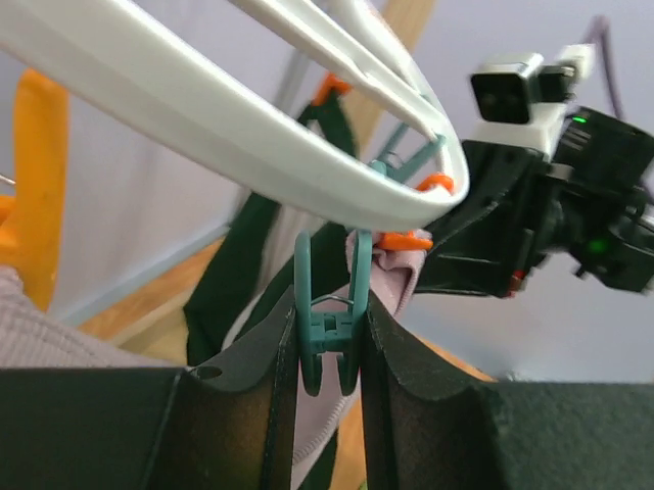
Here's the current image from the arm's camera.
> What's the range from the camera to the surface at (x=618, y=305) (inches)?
31.5 in
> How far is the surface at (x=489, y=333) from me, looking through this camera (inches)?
34.9 in
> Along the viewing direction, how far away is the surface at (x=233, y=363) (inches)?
3.2 in
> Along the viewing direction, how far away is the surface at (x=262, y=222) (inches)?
14.5 in
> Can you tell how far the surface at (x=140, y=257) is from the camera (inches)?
24.1 in
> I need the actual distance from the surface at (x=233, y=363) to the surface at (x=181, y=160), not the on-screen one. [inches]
22.4 in
